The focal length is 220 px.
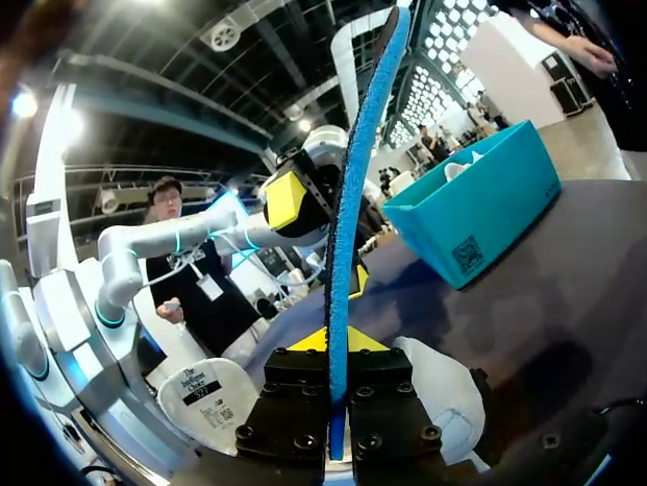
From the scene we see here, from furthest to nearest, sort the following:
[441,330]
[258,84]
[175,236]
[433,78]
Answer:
1. [433,78]
2. [258,84]
3. [175,236]
4. [441,330]

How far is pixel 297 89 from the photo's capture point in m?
5.077

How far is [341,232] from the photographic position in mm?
67

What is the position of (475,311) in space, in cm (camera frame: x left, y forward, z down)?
(-18.4, 21.1, 8.3)

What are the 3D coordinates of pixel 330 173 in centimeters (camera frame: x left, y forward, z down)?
(-0.7, 23.4, -7.6)

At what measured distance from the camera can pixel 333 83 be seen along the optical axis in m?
5.086

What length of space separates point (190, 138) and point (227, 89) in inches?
58.83

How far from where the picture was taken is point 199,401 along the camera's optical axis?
11.2cm

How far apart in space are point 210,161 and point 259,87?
259.3cm

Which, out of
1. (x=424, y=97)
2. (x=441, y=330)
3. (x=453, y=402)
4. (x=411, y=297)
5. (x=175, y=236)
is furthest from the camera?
(x=424, y=97)

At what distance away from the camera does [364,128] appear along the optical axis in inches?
2.38

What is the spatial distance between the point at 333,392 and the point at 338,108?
7.775 meters

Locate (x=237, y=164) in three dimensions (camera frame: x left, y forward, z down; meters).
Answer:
(2.869, 6.500, -2.573)

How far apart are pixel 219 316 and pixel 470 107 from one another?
286.35 inches

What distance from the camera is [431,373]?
0.276ft

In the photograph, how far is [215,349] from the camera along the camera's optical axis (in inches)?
33.61

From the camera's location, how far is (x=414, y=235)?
13.97 inches

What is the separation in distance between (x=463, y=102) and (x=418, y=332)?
24.393 ft

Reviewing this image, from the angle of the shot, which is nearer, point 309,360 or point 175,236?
point 309,360

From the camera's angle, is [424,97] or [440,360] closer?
[440,360]

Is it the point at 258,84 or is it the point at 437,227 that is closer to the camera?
the point at 437,227

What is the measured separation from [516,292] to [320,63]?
21.003ft

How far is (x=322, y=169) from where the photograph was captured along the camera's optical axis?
23.5 centimetres
